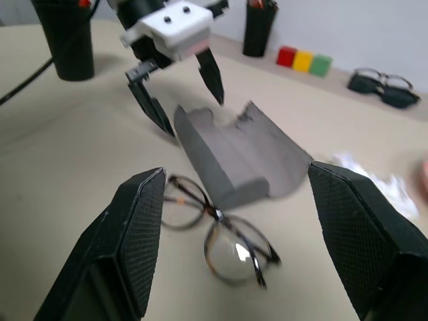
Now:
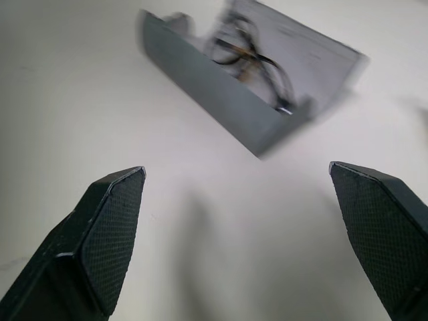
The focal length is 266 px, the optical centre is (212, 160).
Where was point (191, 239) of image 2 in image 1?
[224, 296]
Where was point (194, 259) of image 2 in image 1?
[232, 310]
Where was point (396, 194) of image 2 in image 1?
on the gripper
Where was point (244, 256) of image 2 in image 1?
[264, 296]
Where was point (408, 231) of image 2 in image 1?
on the gripper
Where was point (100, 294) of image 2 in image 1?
on the gripper
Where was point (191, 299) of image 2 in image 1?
out of view
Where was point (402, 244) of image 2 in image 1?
on the gripper
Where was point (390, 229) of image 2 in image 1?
on the gripper
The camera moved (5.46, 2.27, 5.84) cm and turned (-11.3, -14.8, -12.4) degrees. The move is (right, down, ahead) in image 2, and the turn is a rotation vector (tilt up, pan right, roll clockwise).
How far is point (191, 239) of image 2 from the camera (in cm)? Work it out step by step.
Match in image 1: (224, 296)
Lens distortion: small
With the camera's turn undone = (224, 296) rotated by (11.3, 14.8, 12.4) degrees = (268, 245)
Parallax in x = 268 - 191 = 77 px
Pixels from centre = 268 - 212 = 56 px
Depth = (focal length * move right - pixels from centre * move ahead) / parallax = (266 * 5.46 - 56 * 5.84) / 77 = (1452.36 - 327.04) / 77 = 1125.32 / 77 = 14.6 cm
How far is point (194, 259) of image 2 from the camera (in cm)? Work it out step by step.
Match in image 1: (232, 310)
Lens distortion: small
With the camera's turn undone = (232, 310) rotated by (11.3, 14.8, 12.4) degrees = (272, 259)
Parallax in x = 272 - 194 = 78 px
Pixels from centre = 272 - 212 = 60 px
Depth = (focal length * move right - pixels from centre * move ahead) / parallax = (266 * 5.46 - 60 * 5.84) / 78 = (1452.36 - 350.4) / 78 = 1101.96 / 78 = 14.1 cm
